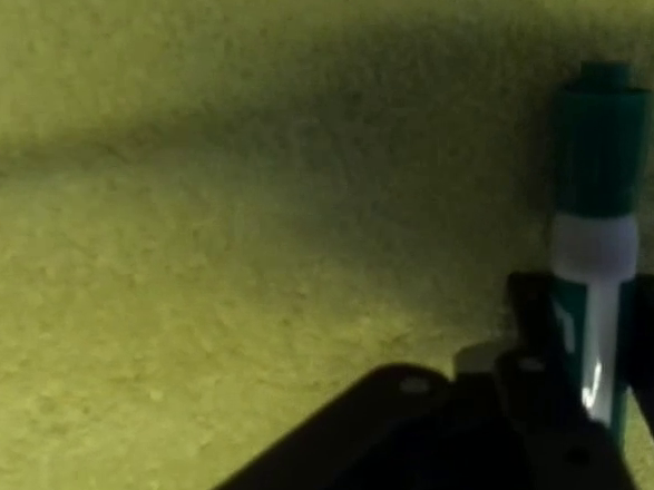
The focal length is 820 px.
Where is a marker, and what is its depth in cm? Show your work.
Location: (603, 107)
Endpoints: (552, 247), (636, 253)
Apparent size = √((636 − 552)² + (253 − 247)²) = 84 px
Physical size ≈ 1.6 cm
Distance from the camera = focal length × physical size ÷ apparent size = 820 × 1.6 ÷ 84 = 15.6 cm
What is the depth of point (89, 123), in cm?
14.5
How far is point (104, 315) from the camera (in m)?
0.157
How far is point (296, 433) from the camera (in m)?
0.108
